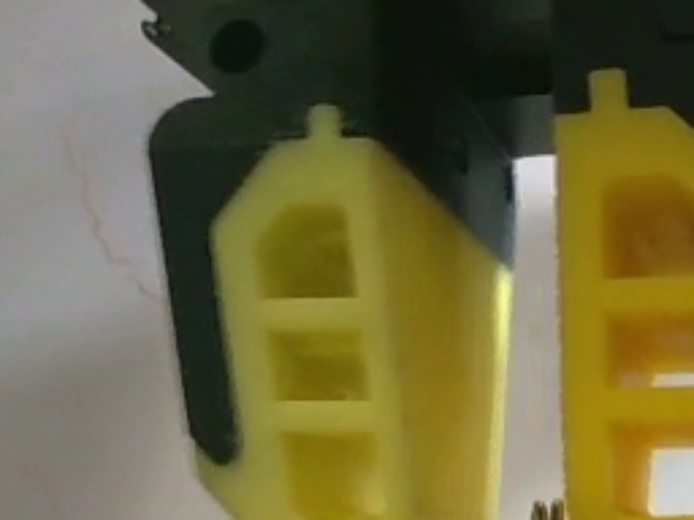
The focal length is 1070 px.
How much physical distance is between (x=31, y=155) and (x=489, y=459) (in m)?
0.405

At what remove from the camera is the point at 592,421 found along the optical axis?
0.334ft

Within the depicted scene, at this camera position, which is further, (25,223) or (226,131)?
(25,223)

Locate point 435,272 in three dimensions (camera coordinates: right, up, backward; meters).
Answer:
(0.010, -0.001, -0.124)

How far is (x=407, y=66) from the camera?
121mm

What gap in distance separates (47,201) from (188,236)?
37.5 centimetres

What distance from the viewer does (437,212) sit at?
0.413 feet

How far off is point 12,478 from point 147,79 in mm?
229

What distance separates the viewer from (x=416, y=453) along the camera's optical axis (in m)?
0.112

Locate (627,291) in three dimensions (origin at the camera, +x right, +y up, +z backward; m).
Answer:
(0.027, -0.003, -0.099)

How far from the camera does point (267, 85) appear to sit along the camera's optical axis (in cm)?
11.4

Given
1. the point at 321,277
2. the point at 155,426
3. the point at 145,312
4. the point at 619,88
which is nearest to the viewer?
the point at 619,88

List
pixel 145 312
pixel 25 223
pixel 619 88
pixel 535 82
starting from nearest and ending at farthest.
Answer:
pixel 619 88 → pixel 535 82 → pixel 145 312 → pixel 25 223

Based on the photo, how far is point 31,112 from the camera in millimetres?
531

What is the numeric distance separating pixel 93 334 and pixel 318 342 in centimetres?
30.7

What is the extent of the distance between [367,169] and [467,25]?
0.028 m

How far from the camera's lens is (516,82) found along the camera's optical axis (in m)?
0.142

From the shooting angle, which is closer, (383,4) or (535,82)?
(383,4)

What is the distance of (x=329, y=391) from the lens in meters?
0.117

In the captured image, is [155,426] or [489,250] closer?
[489,250]

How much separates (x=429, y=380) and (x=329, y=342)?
0.51 inches

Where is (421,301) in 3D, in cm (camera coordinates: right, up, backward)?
(0.8, -0.5, -11.8)

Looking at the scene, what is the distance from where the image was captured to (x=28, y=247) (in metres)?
0.454
